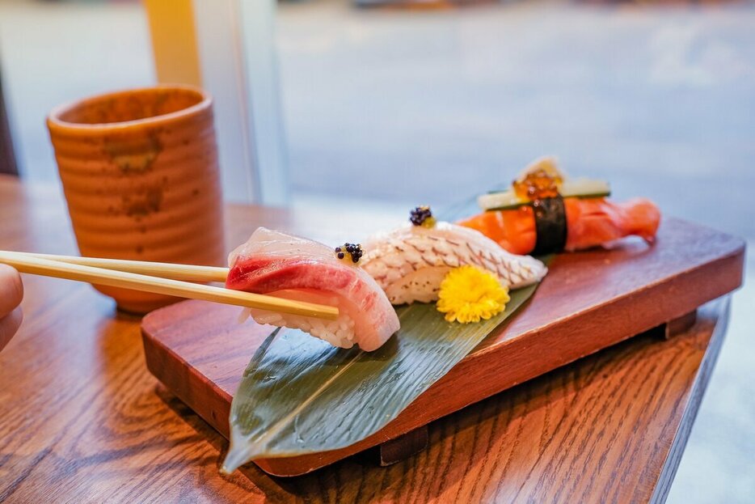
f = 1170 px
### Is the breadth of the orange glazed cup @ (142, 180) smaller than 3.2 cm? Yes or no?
No.

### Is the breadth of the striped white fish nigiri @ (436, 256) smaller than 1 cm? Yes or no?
No.

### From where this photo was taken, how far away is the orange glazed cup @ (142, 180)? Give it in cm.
48.0 cm.

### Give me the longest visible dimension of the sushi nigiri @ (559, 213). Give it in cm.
8.4 cm.

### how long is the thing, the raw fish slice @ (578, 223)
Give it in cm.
8.2 cm.

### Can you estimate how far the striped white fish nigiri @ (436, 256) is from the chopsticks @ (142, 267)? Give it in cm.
11.0 cm.

